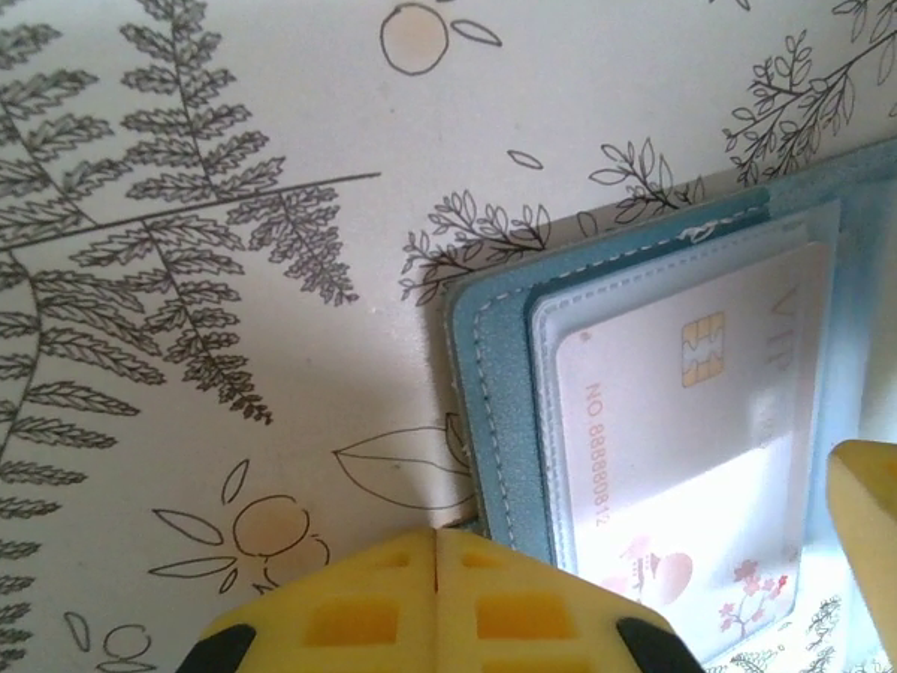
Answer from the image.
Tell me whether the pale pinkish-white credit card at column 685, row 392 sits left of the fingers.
No
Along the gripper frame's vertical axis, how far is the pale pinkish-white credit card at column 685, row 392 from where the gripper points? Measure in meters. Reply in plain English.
The up/down move of the end effector in its own frame that lines it up with the pale pinkish-white credit card at column 685, row 392 is 0.022 meters up.
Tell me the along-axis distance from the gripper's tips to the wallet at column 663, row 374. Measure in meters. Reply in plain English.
Along the tool axis, the wallet at column 663, row 374 sits beyond the tool tip by 0.012 meters.
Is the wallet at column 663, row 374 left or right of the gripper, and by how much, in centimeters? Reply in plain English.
To line the gripper up with the wallet at column 663, row 374, it needs to move 3.6 centimeters to the right.
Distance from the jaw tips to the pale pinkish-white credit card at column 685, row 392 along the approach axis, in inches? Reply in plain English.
The forward distance from the fingertips along the gripper's pointing direction to the pale pinkish-white credit card at column 685, row 392 is 0.5 inches.
